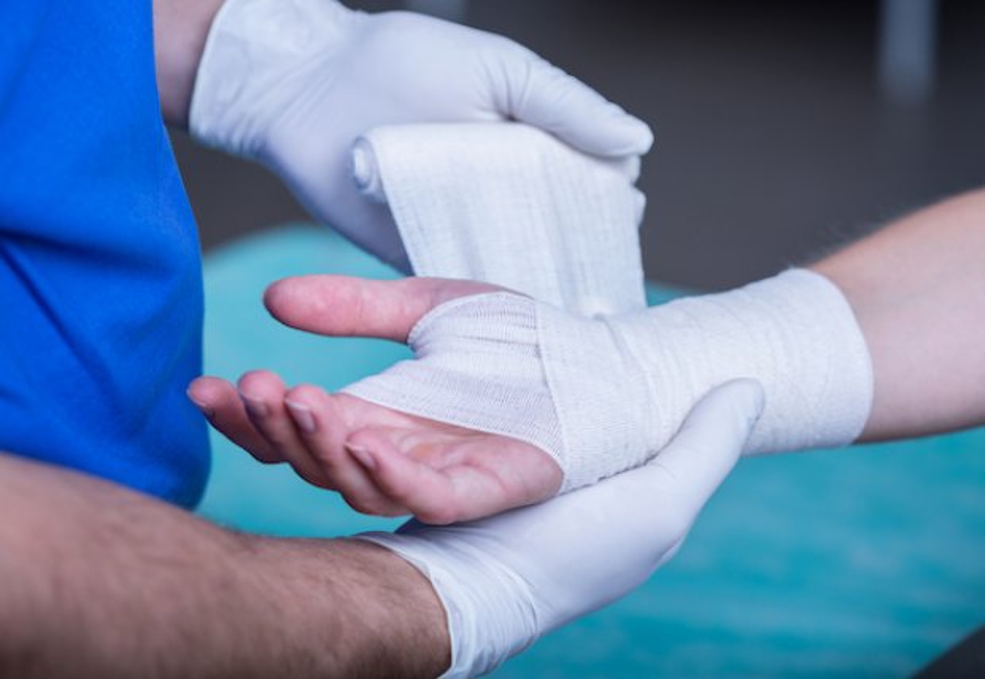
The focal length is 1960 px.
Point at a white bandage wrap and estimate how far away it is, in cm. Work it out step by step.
Location: (636, 369)
Edges: (350, 388), (869, 364)
Size in the image = √((869 - 350)² + (388 - 364)²) = 520 px
Physical size ≈ 18.5 cm
Depth = focal length · physical size / size in the image = 1960 · 18.5 / 520 = 69.7 cm
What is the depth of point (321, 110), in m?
0.804
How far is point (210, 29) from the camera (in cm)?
80.4
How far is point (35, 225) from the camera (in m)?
0.622
